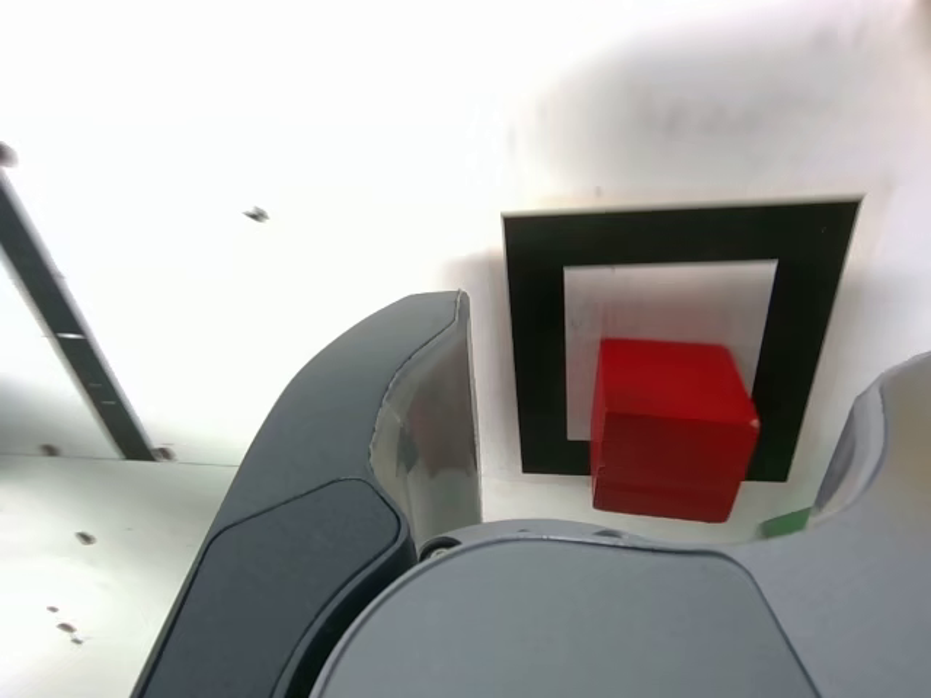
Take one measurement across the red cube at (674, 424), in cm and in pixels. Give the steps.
Actual span ≈ 5.4 cm
Endpoints: (665, 516), (683, 342)
Span in pixels = √((683 - 665)² + (516 - 342)²) = 175 px
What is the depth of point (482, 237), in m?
0.176
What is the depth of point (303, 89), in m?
0.161
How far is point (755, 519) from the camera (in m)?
0.221
